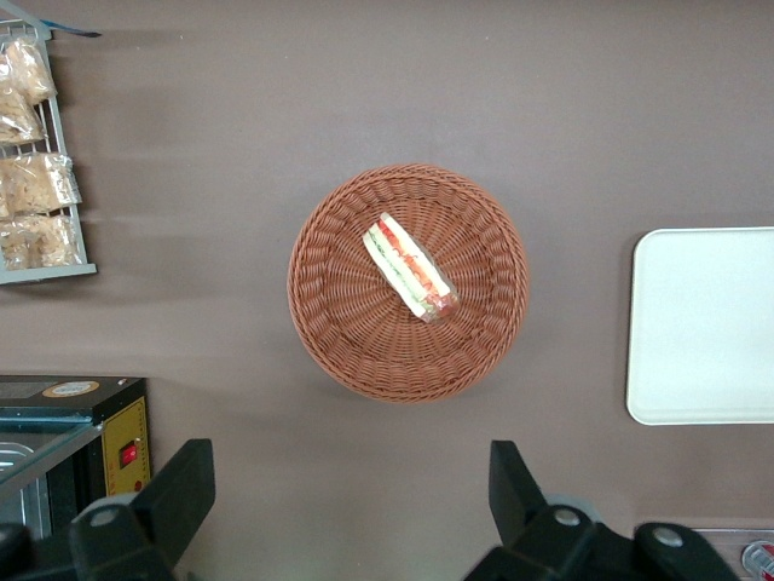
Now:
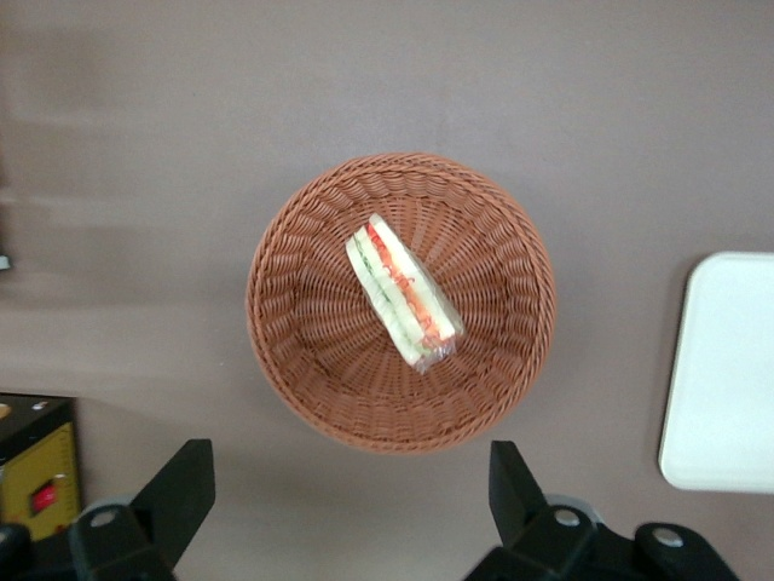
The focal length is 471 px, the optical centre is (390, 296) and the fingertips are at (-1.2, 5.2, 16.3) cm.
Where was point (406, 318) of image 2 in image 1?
[413, 284]
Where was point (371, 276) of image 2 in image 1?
[384, 258]
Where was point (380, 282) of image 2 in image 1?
[391, 261]
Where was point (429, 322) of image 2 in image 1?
[430, 285]
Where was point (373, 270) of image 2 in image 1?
[385, 253]
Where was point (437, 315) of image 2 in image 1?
[436, 279]
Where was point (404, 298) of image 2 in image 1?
[410, 270]
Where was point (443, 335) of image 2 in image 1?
[441, 293]
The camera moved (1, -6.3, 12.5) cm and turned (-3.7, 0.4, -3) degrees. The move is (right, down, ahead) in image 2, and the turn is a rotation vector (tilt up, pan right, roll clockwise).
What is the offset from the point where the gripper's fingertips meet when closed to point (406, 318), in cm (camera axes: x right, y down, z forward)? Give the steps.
In image 1: (413, 284)
Lens distortion: small
Corrected for the turn = (413, 284) rotated by (3.7, -0.4, 3) degrees = (411, 255)
Shift in y = 255 - 318 = -63 px
Pixels from centre = 255 - 296 = -41 px
Depth = (focal length * move down - pixels from centre * move ahead) / shift = (471 * (-6.3) - (-41) * 12.5) / (-63) = (-2967.3 - (-512.5)) / (-63) = -2454.8 / (-63) = 39.0 cm
Right of the camera = (x - centre x) * depth / focal length = (406 - 390) * 39.0 / 471 = 1.3 cm
Down from the camera = (y - centre y) * depth / focal length = (318 - 296) * 39.0 / 471 = 1.8 cm
From the fingertips = (right, down, depth) - fingertips = (1.3, 1.8, 39.0) - (-1.2, 5.2, 16.3) = (2.5, -3.4, 22.7) cm
Between the fingers? no
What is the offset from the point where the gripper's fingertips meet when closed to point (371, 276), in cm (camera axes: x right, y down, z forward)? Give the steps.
In image 1: (384, 258)
Lens distortion: small
Corrected for the turn = (384, 258) rotated by (3.7, -0.4, 3) degrees = (383, 227)
Shift in y = 227 - 276 = -49 px
Pixels from centre = 227 - 296 = -69 px
Depth = (focal length * move down - pixels from centre * move ahead) / shift = (471 * (-6.3) - (-69) * 12.5) / (-49) = (-2967.3 - (-862.5)) / (-49) = -2104.8 / (-49) = 43.0 cm
Right of the camera = (x - centre x) * depth / focal length = (371 - 390) * 43.0 / 471 = -1.7 cm
Down from the camera = (y - centre y) * depth / focal length = (276 - 296) * 43.0 / 471 = -1.8 cm
From the fingertips = (right, down, depth) - fingertips = (-1.7, -1.8, 43.0) - (-1.2, 5.2, 16.3) = (-0.5, -7.0, 26.7) cm
Between the fingers? no
